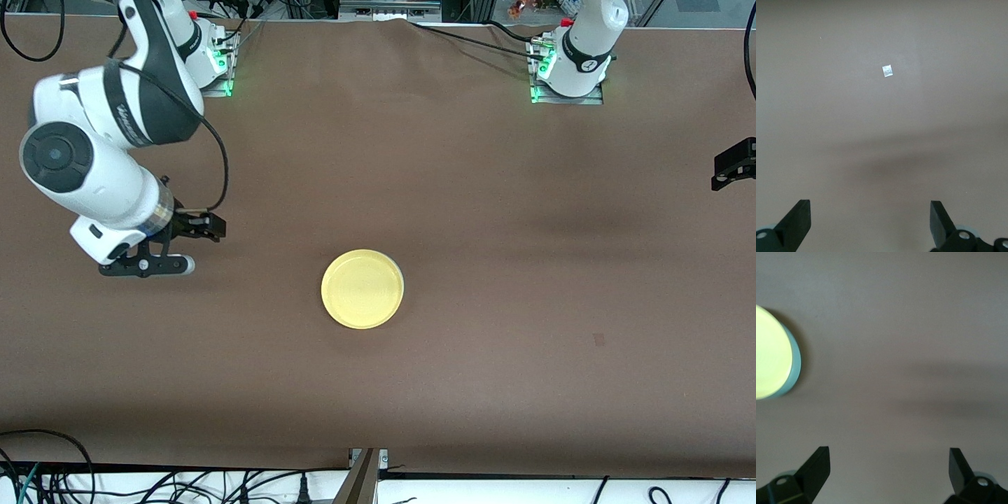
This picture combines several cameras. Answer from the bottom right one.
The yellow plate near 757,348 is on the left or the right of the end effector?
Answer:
left
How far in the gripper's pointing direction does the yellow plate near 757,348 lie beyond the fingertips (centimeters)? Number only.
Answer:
25.1
